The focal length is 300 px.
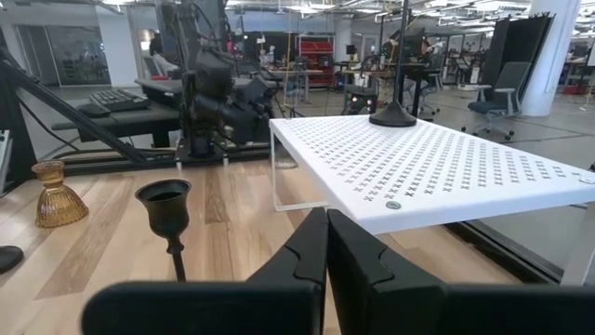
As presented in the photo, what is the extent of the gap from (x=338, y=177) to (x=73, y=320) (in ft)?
0.969

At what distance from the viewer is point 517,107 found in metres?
3.670

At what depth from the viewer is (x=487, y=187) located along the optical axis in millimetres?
226

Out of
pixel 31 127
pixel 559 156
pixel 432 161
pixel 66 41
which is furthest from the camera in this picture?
pixel 66 41

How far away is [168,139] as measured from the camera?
1014 mm

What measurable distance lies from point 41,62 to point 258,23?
2.605 m

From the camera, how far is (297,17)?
402.7 cm

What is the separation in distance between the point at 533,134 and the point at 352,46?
245.5 cm

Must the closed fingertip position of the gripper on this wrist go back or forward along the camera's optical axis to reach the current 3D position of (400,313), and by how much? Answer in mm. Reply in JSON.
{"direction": "back", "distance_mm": 63}

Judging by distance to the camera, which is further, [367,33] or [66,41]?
[367,33]

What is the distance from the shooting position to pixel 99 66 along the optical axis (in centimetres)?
359.6

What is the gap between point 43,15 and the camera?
11.184 ft

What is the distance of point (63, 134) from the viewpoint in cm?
78.7

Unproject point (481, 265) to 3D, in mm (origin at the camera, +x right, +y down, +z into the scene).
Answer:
(229, 120, 375)

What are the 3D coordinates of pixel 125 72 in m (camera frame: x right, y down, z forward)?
(-2.110, -1.195, 3.665)

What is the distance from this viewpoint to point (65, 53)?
137.77 inches

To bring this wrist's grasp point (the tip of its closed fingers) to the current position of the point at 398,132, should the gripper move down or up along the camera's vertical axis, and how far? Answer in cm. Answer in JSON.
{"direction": "up", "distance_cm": 6.6}

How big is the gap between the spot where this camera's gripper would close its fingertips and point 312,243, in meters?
0.034

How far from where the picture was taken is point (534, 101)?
380.6 centimetres

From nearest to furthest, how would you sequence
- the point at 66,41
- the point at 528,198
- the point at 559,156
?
1. the point at 528,198
2. the point at 559,156
3. the point at 66,41

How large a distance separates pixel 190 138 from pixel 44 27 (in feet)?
13.402

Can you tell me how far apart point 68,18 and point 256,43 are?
2160 mm

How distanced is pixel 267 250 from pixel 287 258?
34.8 cm

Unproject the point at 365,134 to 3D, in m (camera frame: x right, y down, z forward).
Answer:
(0.084, -0.044, 0.375)

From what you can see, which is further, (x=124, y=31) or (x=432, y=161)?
(x=124, y=31)

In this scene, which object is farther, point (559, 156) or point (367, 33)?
point (367, 33)

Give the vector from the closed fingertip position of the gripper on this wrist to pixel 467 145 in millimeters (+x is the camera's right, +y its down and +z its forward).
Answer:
(175, -45, 222)
